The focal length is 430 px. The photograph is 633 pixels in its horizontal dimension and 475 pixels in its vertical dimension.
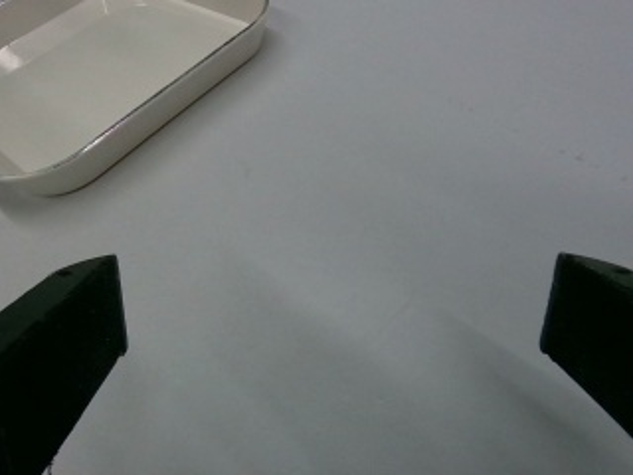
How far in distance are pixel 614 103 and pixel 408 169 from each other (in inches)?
3.32

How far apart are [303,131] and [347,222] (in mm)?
49

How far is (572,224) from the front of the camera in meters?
0.139

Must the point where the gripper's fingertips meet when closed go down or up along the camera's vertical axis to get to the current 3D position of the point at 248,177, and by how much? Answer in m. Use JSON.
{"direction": "up", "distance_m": 0.031}

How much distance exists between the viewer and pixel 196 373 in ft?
0.391

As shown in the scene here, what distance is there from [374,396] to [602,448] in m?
0.052

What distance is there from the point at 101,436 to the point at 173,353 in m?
0.028

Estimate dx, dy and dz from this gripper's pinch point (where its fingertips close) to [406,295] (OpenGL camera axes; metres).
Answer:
(0.024, -0.009, -0.016)

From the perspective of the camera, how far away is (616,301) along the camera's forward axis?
74 mm

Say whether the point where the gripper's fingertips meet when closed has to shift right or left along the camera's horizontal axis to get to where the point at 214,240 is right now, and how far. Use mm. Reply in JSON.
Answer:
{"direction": "left", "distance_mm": 37}

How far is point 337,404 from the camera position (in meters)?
0.112

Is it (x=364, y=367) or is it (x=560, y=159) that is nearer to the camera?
(x=364, y=367)

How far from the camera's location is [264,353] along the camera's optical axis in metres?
0.121

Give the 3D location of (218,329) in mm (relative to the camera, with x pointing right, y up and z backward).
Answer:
(-29, -27, -126)

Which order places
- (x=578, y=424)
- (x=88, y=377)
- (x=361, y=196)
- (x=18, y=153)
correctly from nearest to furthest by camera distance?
(x=88, y=377) < (x=578, y=424) < (x=361, y=196) < (x=18, y=153)

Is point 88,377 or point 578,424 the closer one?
point 88,377

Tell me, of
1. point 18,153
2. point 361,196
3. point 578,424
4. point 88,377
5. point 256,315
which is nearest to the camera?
point 88,377

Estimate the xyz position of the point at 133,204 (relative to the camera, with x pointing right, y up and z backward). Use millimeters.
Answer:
(-69, 12, -158)

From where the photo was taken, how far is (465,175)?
15.3cm

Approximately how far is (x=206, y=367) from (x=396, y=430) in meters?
0.054

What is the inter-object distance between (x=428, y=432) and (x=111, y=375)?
8.8 cm

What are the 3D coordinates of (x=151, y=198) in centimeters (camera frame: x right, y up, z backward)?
(-6.2, 1.5, -15.9)

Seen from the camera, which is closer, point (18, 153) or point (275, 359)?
point (275, 359)

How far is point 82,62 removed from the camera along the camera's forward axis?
8.40 inches

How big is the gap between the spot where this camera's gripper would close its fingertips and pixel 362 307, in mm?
22

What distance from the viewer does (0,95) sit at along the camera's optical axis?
20.4 centimetres

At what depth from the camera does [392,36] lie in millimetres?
205
